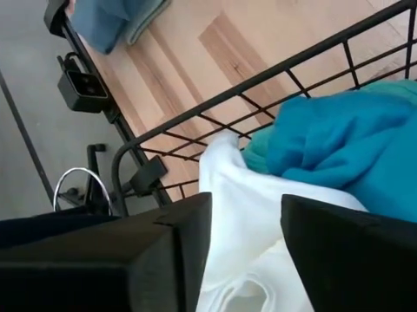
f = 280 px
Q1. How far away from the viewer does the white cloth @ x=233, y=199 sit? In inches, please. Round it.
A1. 6 inches

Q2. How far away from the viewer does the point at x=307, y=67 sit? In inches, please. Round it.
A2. 10 inches

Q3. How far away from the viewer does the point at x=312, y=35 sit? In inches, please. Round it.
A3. 10 inches

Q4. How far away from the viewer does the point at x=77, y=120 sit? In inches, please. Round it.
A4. 73 inches

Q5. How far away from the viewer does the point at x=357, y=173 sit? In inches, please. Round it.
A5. 5 inches

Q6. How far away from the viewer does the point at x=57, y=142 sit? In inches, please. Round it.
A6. 78 inches

